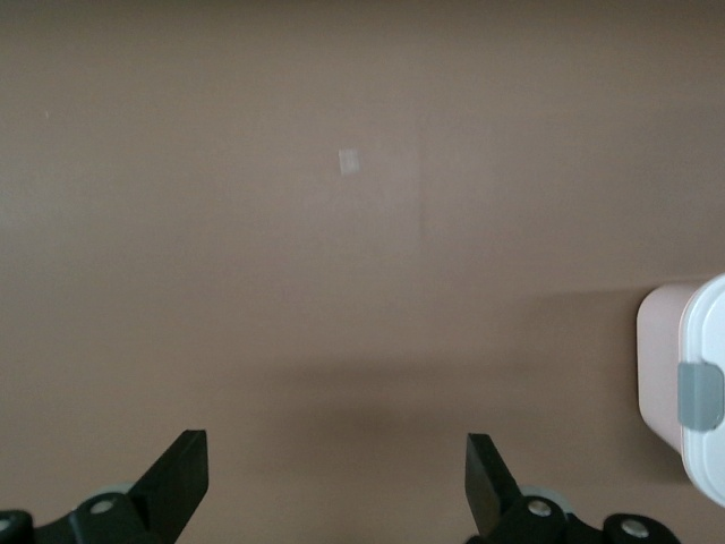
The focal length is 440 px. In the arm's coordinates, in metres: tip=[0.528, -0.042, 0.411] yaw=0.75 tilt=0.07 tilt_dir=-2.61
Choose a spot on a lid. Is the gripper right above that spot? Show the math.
Lid: pixel (700, 397)
Where the gripper would land: (380, 301)
Offset right in the picture ≈ 0.313 m
Offset up in the picture ≈ -0.080 m
Picture right, in the arm's axes = (cos(yaw), sin(yaw)) = (cos(0.75), sin(0.75)) = (0.732, 0.682)
Picture up, in the arm's axes = (-sin(yaw), cos(yaw)) = (-0.682, 0.732)
Move = offset right × picture right + offset up × picture up = 0.313 × (0.732, 0.682) + (-0.080) × (-0.682, 0.732) = (0.284, 0.155) m
New position = tip + move = (0.528, -0.042) + (0.284, 0.155) = (0.812, 0.113) m
Length of the move = √(0.284² + 0.155²) = 0.324 m
Lined up (within 0.02 m)? 0.324 ≥ 0.02, so no
